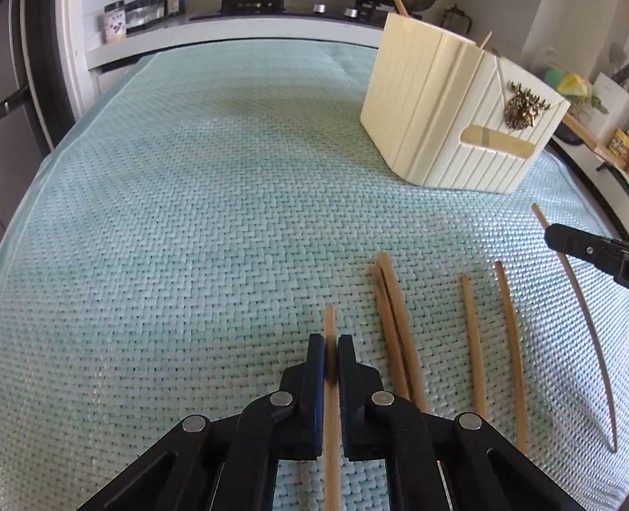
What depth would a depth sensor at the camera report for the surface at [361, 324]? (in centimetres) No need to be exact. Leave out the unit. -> 14
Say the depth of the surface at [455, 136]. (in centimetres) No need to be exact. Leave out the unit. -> 18
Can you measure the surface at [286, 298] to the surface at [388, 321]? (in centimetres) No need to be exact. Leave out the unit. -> 5
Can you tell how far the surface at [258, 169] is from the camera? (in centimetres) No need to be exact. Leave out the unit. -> 21
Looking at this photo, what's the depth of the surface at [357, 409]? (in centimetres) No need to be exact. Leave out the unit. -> 7
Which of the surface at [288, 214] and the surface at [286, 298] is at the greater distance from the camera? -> surface at [288, 214]
